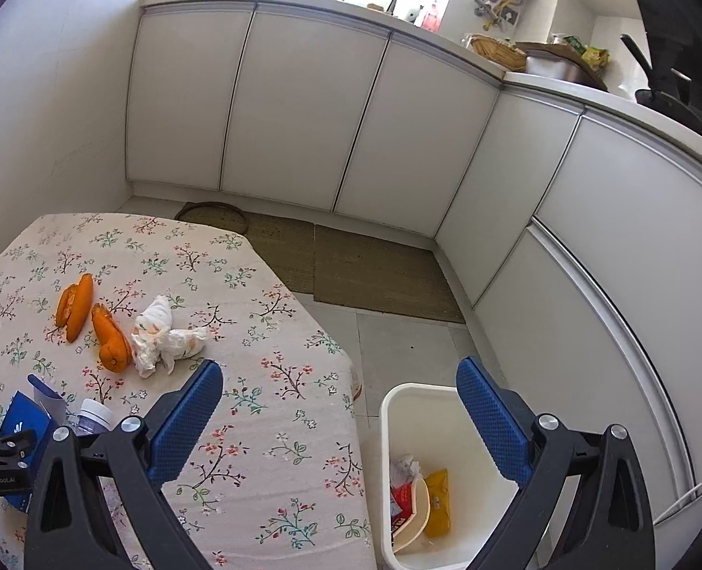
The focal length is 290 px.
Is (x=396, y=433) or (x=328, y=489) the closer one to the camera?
(x=328, y=489)

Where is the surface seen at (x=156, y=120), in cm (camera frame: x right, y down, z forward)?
(-62.4, -53.5, 67.6)

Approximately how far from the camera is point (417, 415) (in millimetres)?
347

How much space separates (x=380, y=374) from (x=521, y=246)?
1.523 feet

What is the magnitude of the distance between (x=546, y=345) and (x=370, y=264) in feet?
1.97

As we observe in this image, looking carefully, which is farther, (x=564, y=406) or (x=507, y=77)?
(x=507, y=77)

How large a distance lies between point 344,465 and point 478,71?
1028 millimetres

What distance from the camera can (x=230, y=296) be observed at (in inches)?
13.39

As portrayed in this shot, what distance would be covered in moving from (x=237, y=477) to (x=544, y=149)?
847mm

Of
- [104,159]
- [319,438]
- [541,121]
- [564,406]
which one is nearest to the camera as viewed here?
[319,438]

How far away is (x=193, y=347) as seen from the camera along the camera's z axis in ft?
0.82

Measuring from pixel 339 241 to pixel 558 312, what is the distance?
727 millimetres

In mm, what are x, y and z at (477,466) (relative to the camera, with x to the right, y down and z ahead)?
(201, 284, 361)

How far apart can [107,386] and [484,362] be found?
0.83 m

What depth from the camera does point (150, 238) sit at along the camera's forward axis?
1.149ft

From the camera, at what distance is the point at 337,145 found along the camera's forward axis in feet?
2.72

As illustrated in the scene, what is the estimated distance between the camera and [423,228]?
105.5 cm

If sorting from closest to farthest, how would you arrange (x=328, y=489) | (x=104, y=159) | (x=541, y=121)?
(x=328, y=489)
(x=541, y=121)
(x=104, y=159)

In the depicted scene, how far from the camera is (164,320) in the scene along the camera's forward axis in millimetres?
253

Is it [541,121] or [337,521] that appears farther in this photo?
[541,121]

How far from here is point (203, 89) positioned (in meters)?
0.65

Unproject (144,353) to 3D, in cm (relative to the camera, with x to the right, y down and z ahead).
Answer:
(-19.4, 6.6, 22.0)

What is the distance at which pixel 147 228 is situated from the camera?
36.1cm
